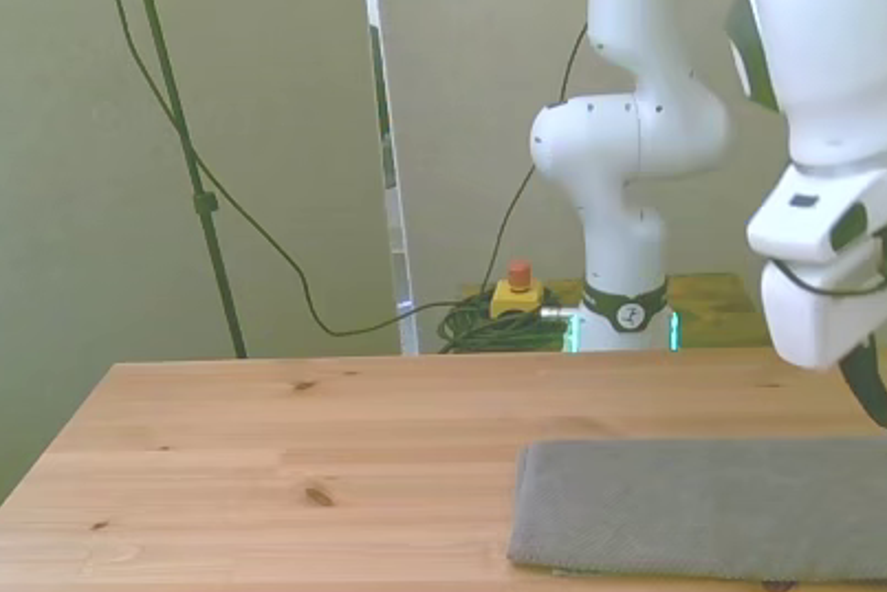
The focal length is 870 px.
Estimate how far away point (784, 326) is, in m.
0.58
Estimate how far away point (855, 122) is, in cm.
52.1
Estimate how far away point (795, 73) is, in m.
0.52
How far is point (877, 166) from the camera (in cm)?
53.0
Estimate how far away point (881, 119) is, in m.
0.52
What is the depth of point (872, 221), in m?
0.54
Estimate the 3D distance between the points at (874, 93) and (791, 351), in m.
0.17
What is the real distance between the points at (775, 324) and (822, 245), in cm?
6.8
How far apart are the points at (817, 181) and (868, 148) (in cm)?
3.7
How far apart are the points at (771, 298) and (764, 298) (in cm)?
0.6
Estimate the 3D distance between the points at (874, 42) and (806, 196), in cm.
9.5
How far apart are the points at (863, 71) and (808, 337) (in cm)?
16.1
